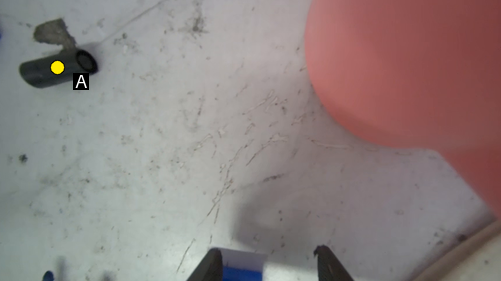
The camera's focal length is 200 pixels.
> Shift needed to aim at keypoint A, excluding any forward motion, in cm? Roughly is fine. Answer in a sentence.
To face keypoint A head-on, the hand should translate 11 centimeters left and 8 centimeters up.
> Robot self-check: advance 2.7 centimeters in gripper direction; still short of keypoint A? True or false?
true
